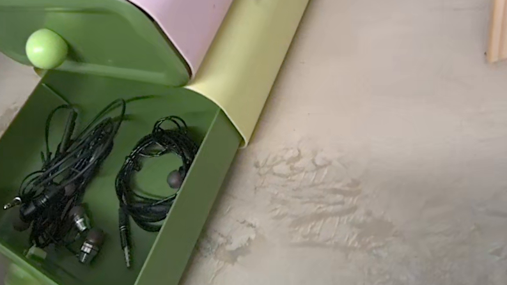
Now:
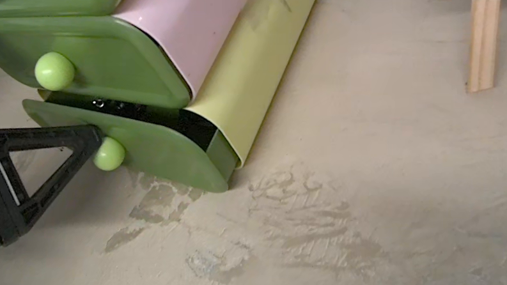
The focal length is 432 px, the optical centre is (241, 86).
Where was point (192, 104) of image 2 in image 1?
[191, 82]
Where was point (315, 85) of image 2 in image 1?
[323, 57]
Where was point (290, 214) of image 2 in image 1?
[298, 192]
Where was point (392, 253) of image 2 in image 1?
[406, 232]
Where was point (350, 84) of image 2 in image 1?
[361, 55]
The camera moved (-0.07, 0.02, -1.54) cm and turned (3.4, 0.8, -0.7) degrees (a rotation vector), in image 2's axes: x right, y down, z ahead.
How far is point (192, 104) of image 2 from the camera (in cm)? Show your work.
Match in image 1: (191, 82)
Lens distortion: small
Corrected for the turn = (191, 82) rotated by (-3.4, -0.8, 0.7) degrees = (185, 107)
Shift in x = 185 - 192 = -7 px, too small to triangulate
Estimated depth ≈ 26.9 cm
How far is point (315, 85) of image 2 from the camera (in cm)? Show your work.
Match in image 1: (323, 57)
Lens distortion: small
Corrected for the turn = (323, 57) rotated by (-3.4, -0.8, 0.7) degrees = (317, 84)
Shift in x = 317 - 315 = 2 px, too small to triangulate
Estimated depth ≈ 34.9 cm
